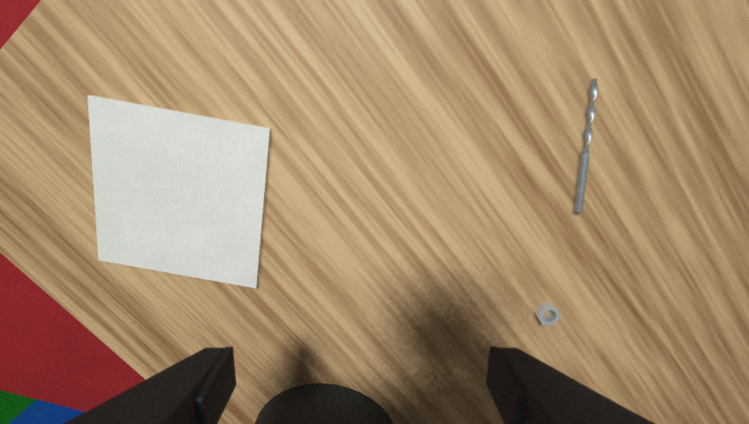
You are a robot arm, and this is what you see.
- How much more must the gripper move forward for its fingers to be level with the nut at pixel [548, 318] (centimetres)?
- approximately 5.9cm
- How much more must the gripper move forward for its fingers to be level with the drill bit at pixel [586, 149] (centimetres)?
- approximately 5.3cm
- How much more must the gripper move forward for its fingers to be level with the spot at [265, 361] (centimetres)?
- approximately 7.4cm
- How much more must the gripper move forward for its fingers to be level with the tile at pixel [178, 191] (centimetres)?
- approximately 6.7cm
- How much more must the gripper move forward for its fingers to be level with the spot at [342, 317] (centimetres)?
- approximately 6.9cm
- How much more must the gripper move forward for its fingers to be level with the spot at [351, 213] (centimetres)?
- approximately 6.5cm
